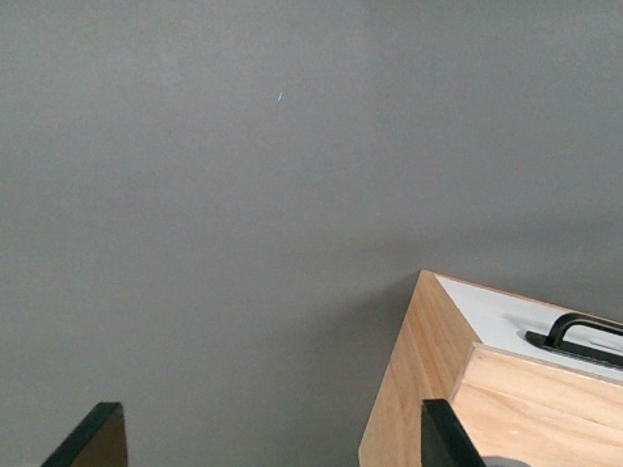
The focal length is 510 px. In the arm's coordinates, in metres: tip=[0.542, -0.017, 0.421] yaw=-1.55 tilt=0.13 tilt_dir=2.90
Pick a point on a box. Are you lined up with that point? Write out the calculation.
Box: pixel (538, 420)
Spot straight below the gripper: (310, 217)
Gap right in the picture ~ 0.187 m
Gap up in the picture ~ -0.134 m
Picture right, in the arm's axes = (cos(yaw), sin(yaw)) = (cos(-1.55), sin(-1.55)) = (0.021, -1.000)
Picture up, in the arm's axes = (-sin(yaw), cos(yaw)) = (1.000, 0.021)
Move = gap right * picture right + gap up * picture up = 0.187 * (0.021, -1.000) + (-0.134) * (1.000, 0.021) = (-0.130, -0.190) m
New position = tip + move = (0.542, -0.017) + (-0.130, -0.190) = (0.412, -0.207) m
Distance to move = sqrt((-0.130)**2 + (-0.190)**2) = 0.230 m
Lined up (within 0.02 m)? 0.230 >= 0.02, so no
